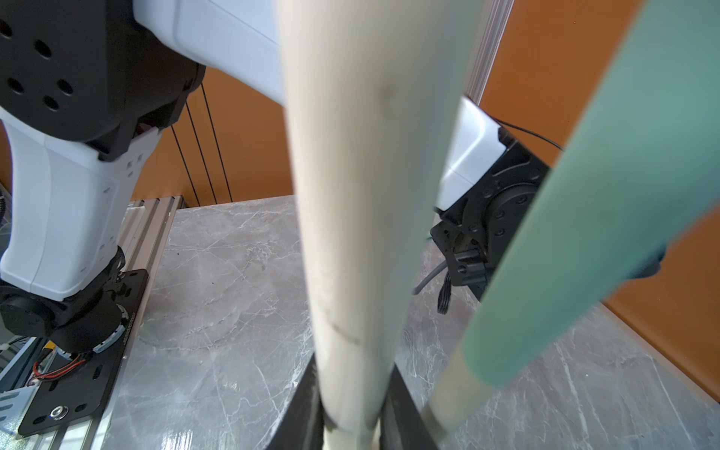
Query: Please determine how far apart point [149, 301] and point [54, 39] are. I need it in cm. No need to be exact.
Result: 37 cm
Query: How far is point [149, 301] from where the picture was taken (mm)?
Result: 381 mm
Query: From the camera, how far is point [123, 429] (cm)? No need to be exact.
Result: 27 cm
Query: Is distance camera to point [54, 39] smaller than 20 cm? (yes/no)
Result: yes
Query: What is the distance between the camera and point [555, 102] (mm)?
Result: 486 mm
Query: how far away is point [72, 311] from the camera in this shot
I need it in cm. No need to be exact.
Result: 28 cm
